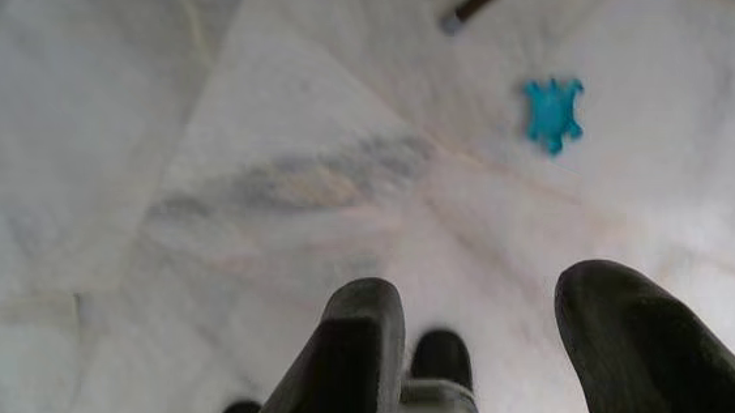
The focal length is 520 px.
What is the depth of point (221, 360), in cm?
67.5
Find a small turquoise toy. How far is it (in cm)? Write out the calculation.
Pixel: (552, 99)
Opposite edges: (554, 79), (554, 154)
Apparent size = 154 - 79 = 75 px
Physical size ≈ 9.0 cm
Distance from the camera = focal length · physical size / apparent size = 520 · 9.0 / 75 = 62.4 cm
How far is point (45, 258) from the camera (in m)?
0.703
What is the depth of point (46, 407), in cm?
69.8
